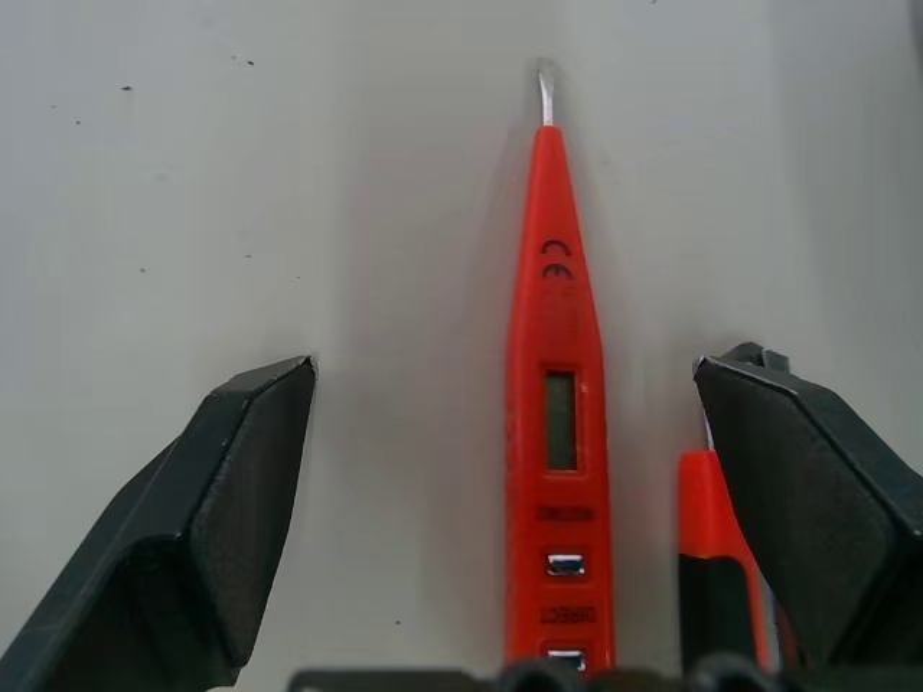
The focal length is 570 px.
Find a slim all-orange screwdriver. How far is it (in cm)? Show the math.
Position in the image: (555, 388)
Edge pixels: (508, 367), (602, 367)
Apparent span = 602 − 508 = 94 px
Real span ≈ 1.7 cm
Distance = focal length × real span ÷ apparent span = 570 × 1.7 ÷ 94 = 10.3 cm
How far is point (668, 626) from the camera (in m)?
0.10
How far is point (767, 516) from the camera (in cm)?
7.9
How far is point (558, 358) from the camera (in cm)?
10.0
